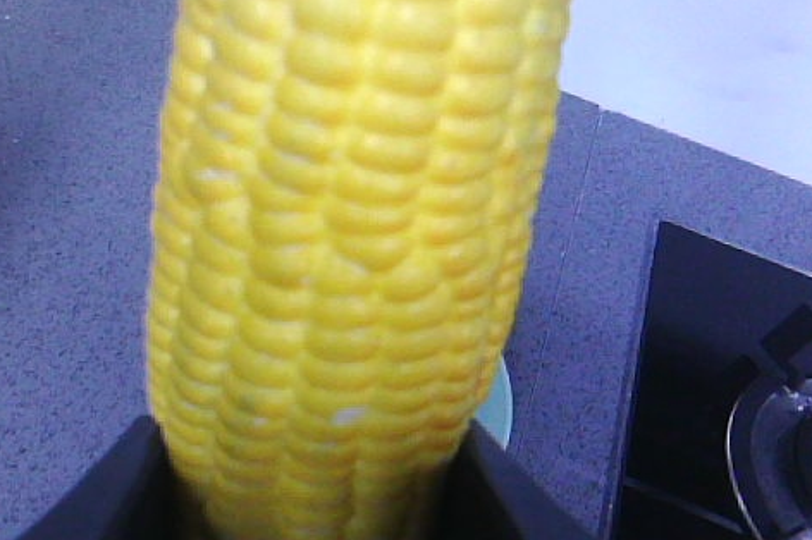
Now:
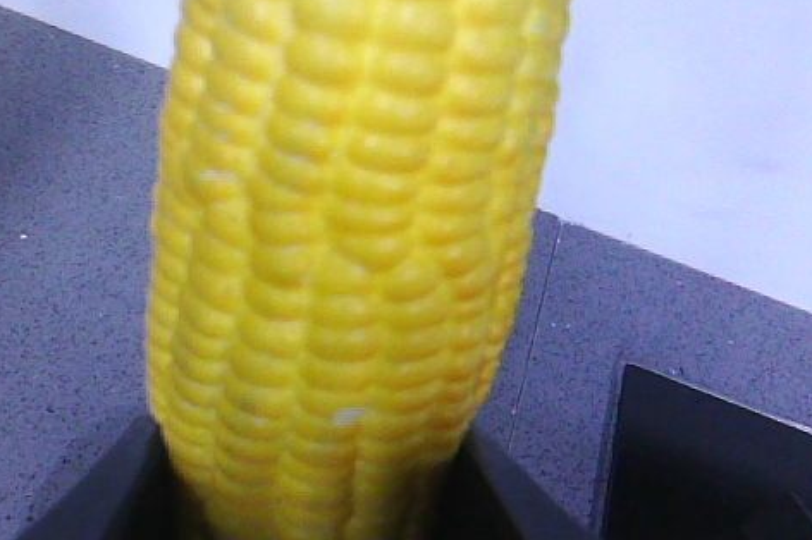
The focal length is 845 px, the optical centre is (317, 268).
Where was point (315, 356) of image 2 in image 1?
moved
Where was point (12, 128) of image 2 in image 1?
[123, 20]
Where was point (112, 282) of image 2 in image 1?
hidden
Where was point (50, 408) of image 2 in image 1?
hidden
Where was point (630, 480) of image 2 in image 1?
[664, 309]
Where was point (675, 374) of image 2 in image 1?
[702, 230]
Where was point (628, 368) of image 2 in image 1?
[662, 224]
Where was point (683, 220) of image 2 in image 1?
[711, 103]
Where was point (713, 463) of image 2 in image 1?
[735, 299]
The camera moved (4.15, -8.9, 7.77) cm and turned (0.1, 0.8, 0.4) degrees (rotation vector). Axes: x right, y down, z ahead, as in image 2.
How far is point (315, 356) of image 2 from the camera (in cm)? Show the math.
In image 1: it moved, so can't triangulate
Estimated depth ≈ 8.9 cm
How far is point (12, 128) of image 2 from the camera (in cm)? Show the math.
In image 1: (123, 20)
Lens distortion: small
Without the rotation = (123, 20) rotated by (-0.1, -0.8, -0.4) degrees = (109, 22)
Shift in y = 22 - 128 = -106 px
Pixels from centre = 22 - 268 = -246 px
Depth = (focal length × move down - pixels from centre × move ahead) / shift = (845 × (-8.9) - (-246) × 7.77) / (-106) = (-7520.5 - (-1911.42)) / (-106) = -5609.08 / (-106) = 52.9 cm
